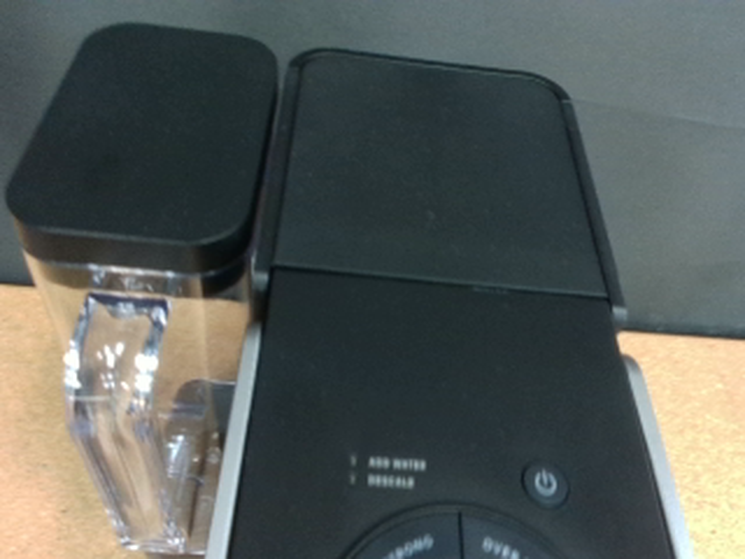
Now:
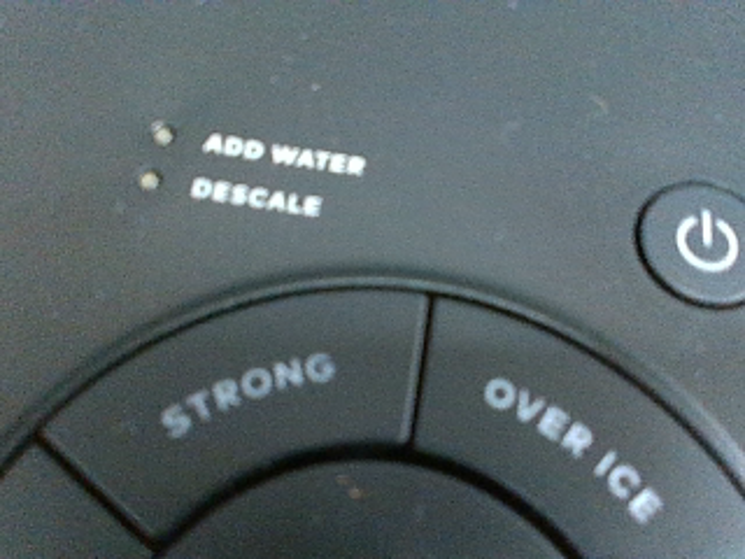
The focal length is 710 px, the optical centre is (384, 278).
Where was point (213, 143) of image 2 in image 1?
[371, 460]
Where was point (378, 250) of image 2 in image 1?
[437, 496]
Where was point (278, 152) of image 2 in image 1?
[395, 461]
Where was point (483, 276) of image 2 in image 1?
[474, 502]
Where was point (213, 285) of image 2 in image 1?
[384, 516]
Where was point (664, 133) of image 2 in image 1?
[526, 442]
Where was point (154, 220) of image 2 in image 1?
[358, 494]
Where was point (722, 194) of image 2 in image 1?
[548, 463]
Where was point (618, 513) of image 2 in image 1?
out of view
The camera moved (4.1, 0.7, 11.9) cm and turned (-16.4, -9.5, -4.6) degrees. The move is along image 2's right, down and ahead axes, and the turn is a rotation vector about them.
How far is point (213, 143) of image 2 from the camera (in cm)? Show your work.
In image 1: (371, 460)
Lens distortion: small
With the camera's turn undone = (371, 460) rotated by (16.4, 9.5, 4.6) degrees = (483, 257)
Shift in x = 483 - 213 = 270 px
Pixels from centre = 483 - 384 = 99 px
Depth = (focal length * move right - pixels from centre * move ahead) / shift = (710 * 4.1 - 99 * 11.9) / 270 = (2911 - 1178.1) / 270 = 1732.9 / 270 = 6.4 cm
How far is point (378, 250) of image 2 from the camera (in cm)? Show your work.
In image 1: (437, 496)
Lens distortion: small
With the camera's turn undone = (437, 496) rotated by (16.4, 9.5, 4.6) degrees = (544, 297)
Shift in x = 544 - 378 = 166 px
Pixels from centre = 544 - 384 = 160 px
Depth = (focal length * move right - pixels from centre * move ahead) / shift = (710 * 4.1 - 160 * 11.9) / 166 = (2911 - 1904) / 166 = 1007 / 166 = 6.1 cm
